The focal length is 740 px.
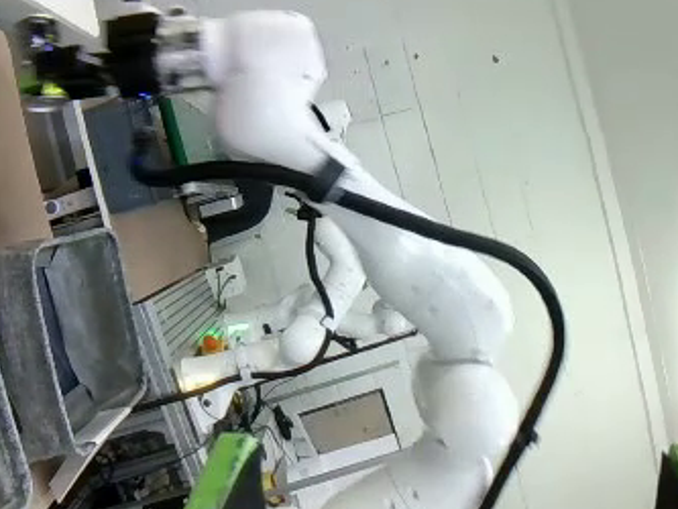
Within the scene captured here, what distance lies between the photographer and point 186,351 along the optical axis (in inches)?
86.64

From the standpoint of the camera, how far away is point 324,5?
133.75 inches

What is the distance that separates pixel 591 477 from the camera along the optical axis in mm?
3703

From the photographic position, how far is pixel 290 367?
2.008 metres

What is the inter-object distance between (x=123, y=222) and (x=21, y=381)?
128.9cm

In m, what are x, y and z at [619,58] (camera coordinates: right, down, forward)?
(1.181, -0.847, 2.912)

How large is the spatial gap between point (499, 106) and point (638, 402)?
1.714 metres

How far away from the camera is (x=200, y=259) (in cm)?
271.5

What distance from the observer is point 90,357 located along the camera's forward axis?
965 mm

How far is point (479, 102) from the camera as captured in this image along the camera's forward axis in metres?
3.471

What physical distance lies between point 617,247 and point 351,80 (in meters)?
1.556

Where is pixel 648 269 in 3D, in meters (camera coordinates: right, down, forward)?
(1.455, 0.068, 3.275)

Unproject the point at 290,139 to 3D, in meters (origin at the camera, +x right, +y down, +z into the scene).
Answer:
(-0.051, -0.117, 0.747)

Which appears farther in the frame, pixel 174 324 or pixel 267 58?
pixel 174 324

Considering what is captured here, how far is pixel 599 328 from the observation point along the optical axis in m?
3.590

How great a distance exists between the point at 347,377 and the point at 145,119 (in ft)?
6.034

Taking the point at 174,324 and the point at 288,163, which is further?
the point at 174,324

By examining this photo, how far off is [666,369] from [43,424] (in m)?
3.289

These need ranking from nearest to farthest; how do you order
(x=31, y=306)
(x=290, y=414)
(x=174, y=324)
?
(x=31, y=306) → (x=174, y=324) → (x=290, y=414)

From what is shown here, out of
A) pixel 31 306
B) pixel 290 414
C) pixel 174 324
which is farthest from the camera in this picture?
pixel 290 414

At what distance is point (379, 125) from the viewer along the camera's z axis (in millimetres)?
3491

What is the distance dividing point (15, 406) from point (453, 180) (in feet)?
9.847
